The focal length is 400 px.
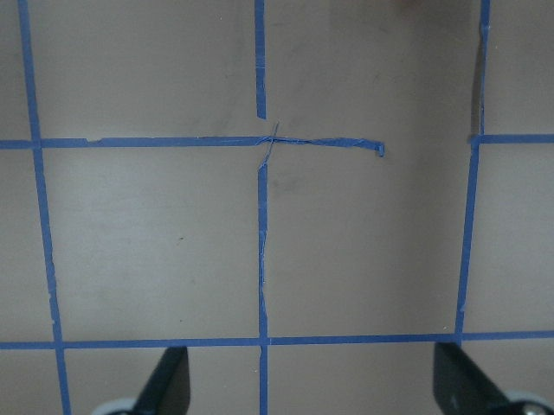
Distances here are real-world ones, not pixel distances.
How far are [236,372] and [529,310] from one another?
367 millimetres

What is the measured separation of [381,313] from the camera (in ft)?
1.592

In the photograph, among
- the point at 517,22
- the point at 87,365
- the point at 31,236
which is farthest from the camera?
the point at 87,365

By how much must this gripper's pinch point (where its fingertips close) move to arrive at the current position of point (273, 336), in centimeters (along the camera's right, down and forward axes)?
(-1.7, 9.7, 32.7)

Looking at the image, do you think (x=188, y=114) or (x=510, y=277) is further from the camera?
(x=510, y=277)

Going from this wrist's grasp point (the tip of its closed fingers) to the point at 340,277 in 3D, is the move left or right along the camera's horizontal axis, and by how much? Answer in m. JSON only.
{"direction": "right", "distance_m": 0.062}

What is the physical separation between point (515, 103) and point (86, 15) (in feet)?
1.531

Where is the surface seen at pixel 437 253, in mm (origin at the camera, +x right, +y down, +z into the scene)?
(188, 53, 473)

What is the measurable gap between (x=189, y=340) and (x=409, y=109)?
1.211 ft

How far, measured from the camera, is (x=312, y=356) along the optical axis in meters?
0.493

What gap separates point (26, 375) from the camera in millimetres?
487

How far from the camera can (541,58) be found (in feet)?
1.421

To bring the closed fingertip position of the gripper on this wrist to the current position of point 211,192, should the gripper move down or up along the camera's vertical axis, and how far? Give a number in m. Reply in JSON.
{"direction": "up", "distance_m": 0.076}

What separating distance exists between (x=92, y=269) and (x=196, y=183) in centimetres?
15.9

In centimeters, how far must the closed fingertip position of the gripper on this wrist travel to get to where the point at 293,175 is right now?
30.5

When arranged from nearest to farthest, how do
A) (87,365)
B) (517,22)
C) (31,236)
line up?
(517,22) < (31,236) < (87,365)

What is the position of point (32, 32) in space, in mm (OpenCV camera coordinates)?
(-254, -183, 413)

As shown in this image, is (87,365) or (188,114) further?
(87,365)

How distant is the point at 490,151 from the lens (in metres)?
0.451

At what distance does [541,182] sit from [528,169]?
24 mm

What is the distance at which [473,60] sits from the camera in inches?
16.99

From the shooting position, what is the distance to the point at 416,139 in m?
0.446

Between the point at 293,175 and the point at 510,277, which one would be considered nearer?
the point at 293,175

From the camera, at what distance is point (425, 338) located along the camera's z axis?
1.619ft

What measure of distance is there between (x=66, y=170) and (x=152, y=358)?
0.796 feet

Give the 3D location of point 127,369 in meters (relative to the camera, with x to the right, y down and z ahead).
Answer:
(-0.184, 0.196, 0.489)

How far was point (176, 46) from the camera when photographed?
420mm
